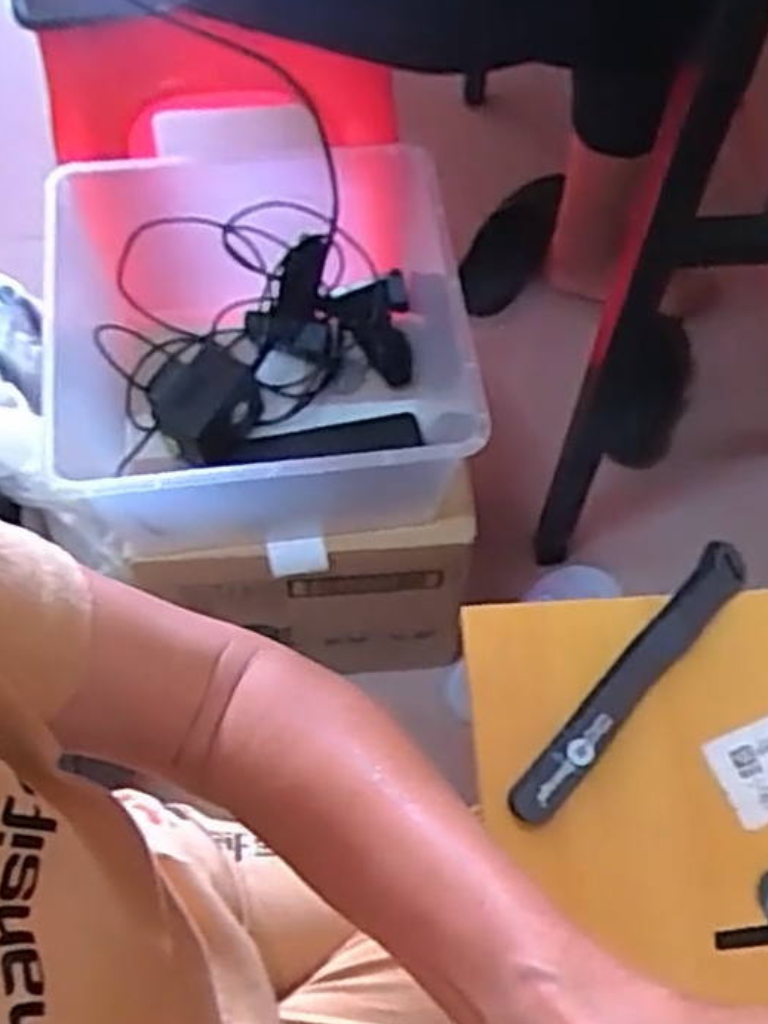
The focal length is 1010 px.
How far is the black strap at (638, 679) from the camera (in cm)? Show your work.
Endpoints: (737, 552), (518, 821)
Actual size ~ 18.1 cm
Apparent size = sqrt((737 - 518)**2 + (821 - 552)**2) = 347 px
Depth = focal length * actual size / apparent size = 1010 * 18.1 / 347 = 52.7 cm
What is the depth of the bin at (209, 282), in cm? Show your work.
Endpoints: (266, 107), (266, 544)
Actual size ~ 35.0 cm
Apparent size = 544 - 107 = 437 px
Depth = focal length * actual size / apparent size = 1010 * 35.0 / 437 = 80.9 cm
